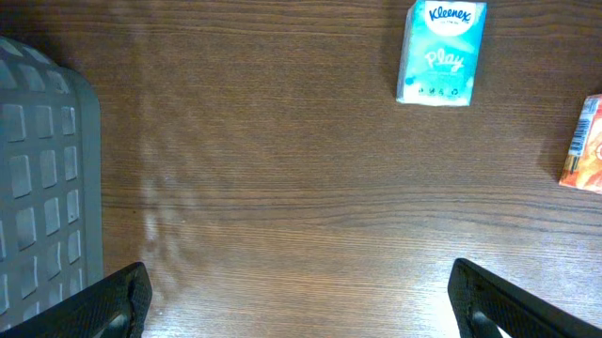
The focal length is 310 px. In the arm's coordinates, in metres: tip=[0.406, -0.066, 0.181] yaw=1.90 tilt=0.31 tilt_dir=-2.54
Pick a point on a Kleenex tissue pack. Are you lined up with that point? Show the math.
Kleenex tissue pack: at (446, 23)
Going straight down, the gripper lands at: (318, 173)
Error right in the image ≈ 0.094 m
Error up in the image ≈ 0.121 m
Image right, in the arm's axes = (cos(yaw), sin(yaw)) = (cos(1.90), sin(1.90)) = (-0.323, 0.946)
Image up, in the arm's axes = (-sin(yaw), cos(yaw)) = (-0.946, -0.323)
Move = error right × image right + error up × image up = 0.094 × (-0.323, 0.946) + 0.121 × (-0.946, -0.323) = (-0.145, 0.050) m
New position = tip + move = (0.406, -0.066) + (-0.145, 0.050) = (0.261, -0.016) m
Length of the move = √((-0.145)² + 0.050²) = 0.153 m
Lined up (within 0.02 m)? 0.153 ≥ 0.02, so no
